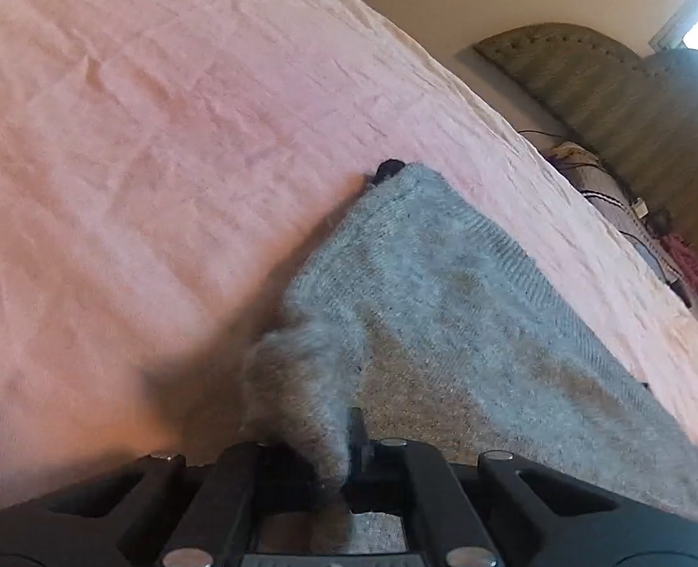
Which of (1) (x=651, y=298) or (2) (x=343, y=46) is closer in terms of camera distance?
(2) (x=343, y=46)

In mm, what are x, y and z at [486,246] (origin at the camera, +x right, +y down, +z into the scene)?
(81, -22, 276)

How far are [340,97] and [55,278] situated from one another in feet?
0.88

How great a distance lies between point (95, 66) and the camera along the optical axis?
20.4cm

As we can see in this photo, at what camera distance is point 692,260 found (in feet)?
4.09

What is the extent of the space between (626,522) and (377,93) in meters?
0.39

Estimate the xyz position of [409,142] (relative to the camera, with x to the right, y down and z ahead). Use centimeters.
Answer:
(4.8, -11.1, 36.7)

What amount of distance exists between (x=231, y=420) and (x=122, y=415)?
3.4 centimetres

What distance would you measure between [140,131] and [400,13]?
1251 millimetres

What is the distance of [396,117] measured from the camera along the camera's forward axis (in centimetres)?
38.6

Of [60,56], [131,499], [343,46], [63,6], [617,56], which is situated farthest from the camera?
[617,56]

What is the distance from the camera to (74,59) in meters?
0.20

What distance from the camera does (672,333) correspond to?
539mm

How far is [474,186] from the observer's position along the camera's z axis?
0.39m

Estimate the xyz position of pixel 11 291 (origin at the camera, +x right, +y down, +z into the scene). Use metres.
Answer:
(-0.101, 0.001, 0.119)

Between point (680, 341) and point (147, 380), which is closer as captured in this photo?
point (147, 380)

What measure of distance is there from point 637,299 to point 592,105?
3.067 ft

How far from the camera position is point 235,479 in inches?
3.29

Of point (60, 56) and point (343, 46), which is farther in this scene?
point (343, 46)

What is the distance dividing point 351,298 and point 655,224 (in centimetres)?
150.6

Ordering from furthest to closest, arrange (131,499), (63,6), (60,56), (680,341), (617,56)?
(617,56) → (680,341) → (63,6) → (60,56) → (131,499)

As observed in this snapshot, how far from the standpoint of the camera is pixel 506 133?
0.59m

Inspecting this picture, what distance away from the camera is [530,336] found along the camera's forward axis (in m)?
0.24
